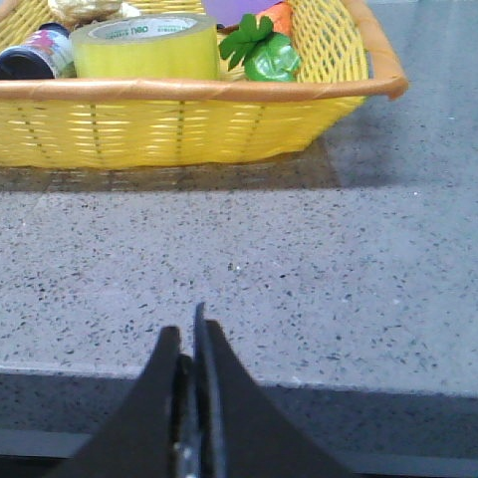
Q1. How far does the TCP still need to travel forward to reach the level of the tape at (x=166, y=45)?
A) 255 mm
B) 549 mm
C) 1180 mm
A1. A

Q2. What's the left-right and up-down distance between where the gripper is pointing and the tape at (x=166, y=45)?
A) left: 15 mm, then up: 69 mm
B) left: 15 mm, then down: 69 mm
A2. A

